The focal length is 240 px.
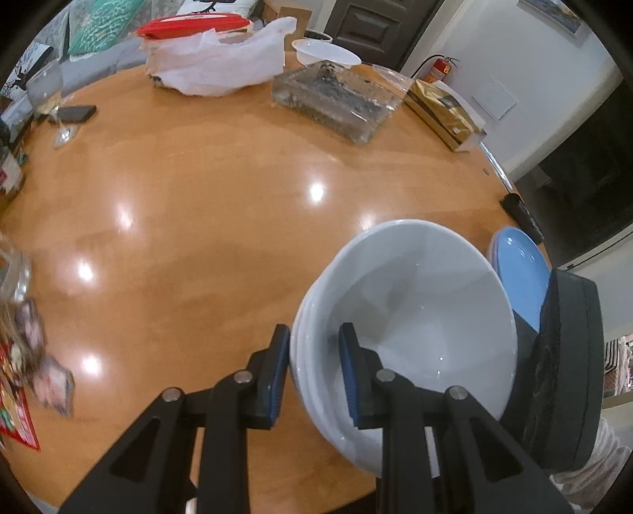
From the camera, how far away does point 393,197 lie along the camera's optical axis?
26.2cm

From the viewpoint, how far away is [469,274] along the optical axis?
0.121m

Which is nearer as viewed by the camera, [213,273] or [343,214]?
[213,273]

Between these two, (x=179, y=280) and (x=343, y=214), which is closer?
(x=179, y=280)

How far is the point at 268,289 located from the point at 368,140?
0.220 meters

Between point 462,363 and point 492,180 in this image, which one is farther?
point 492,180

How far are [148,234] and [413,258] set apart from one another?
20.4 cm

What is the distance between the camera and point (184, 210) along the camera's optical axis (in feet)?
0.617

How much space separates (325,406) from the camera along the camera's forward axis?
7.7 cm

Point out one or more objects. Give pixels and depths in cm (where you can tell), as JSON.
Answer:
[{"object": "gold box", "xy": [447, 115], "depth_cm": 32.8}, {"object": "blue plate", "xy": [518, 277], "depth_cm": 28.1}, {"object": "glass dish", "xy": [336, 99]}, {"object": "red lid", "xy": [198, 26]}, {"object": "phone", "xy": [75, 115]}, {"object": "round wooden table", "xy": [206, 206], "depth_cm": 19.5}]

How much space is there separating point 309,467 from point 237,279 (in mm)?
161

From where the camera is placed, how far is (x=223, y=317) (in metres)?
0.168

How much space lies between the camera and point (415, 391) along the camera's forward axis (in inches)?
2.62

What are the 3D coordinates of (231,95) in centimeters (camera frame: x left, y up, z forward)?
(11.7, 24.0, 26.1)

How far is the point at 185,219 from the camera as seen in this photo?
18.6cm

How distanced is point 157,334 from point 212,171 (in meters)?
0.158

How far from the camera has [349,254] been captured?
111 millimetres

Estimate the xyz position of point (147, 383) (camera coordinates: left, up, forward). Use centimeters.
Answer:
(12.4, -8.5, 13.2)
